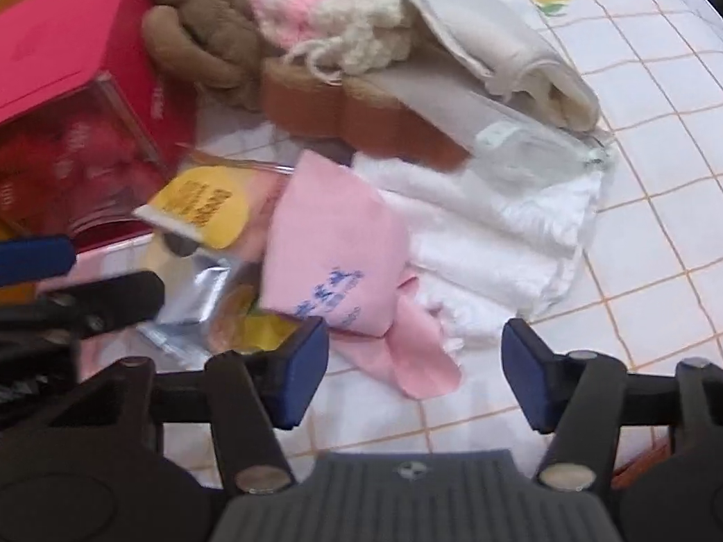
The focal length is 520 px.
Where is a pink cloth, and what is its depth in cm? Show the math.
Location: (338, 247)
Opposite edges: (334, 343), (405, 229)
Apparent size = sqrt((405 - 334)^2 + (343 - 229)^2) = 134 px
Real size ≈ 6.3 cm
Distance = focal length * real size / apparent size = 520 * 6.3 / 134 = 24.4 cm
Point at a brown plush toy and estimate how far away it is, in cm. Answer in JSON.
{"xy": [202, 37], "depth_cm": 27.3}
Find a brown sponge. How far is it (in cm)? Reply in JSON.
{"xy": [353, 112], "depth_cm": 24.9}
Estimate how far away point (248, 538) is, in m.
0.044
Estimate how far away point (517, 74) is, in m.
0.224
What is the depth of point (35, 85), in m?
0.189
